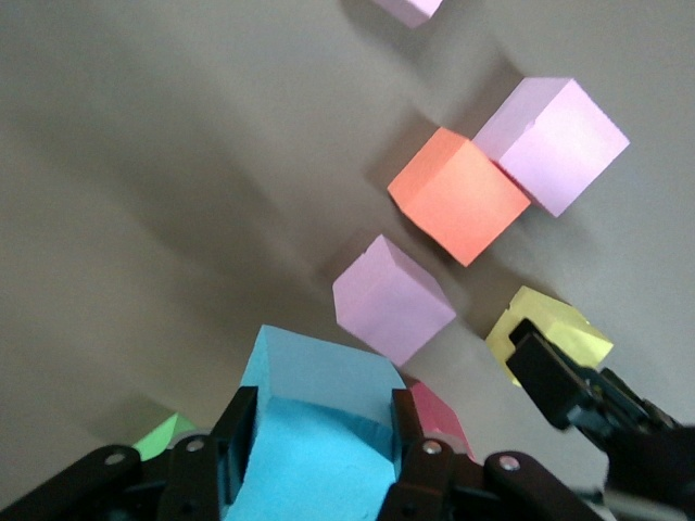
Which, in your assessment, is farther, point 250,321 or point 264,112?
point 250,321

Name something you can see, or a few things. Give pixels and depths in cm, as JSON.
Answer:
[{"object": "blue block", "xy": [315, 434], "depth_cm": 13.0}]

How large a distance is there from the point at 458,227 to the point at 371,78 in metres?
0.119

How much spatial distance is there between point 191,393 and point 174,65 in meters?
0.274

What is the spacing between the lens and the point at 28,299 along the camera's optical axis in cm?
33.4

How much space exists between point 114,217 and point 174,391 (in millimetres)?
166

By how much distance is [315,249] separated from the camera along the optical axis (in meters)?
0.338

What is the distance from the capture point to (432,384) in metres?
0.403

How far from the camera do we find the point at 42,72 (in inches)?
10.68

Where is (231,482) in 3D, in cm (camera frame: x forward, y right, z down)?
(12.5, -3.6, 6.5)

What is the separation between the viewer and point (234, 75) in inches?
11.08

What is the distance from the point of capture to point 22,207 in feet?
1.001

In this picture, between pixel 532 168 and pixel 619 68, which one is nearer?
pixel 532 168

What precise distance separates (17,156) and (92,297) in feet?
0.377

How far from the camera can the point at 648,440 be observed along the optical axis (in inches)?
9.08

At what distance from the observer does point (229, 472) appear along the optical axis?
0.123m

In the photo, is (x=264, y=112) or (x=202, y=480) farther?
(x=264, y=112)

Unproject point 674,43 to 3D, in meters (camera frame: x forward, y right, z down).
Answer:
(0.296, 0.229, -0.157)
